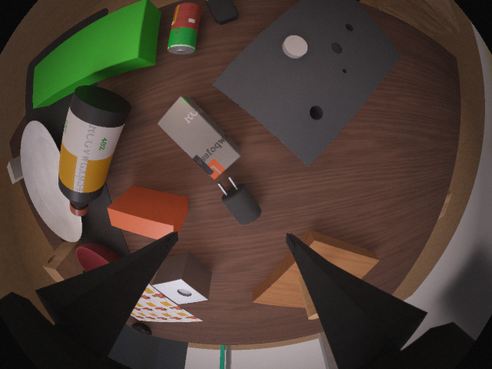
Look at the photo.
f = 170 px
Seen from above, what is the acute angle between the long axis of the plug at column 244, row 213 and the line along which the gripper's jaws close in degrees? Approx. 58°
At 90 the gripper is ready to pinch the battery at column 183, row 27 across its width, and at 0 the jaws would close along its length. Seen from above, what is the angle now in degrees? Approx. 85°
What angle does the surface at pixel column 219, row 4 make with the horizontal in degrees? Approx. 0°
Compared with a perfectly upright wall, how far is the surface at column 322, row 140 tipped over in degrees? Approx. 90°
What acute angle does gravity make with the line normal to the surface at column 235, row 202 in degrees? Approx. 1°
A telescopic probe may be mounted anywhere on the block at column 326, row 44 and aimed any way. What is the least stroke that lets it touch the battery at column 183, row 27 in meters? Approx. 0.040 m
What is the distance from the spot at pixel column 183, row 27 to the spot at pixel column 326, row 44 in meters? Approx. 0.125 m
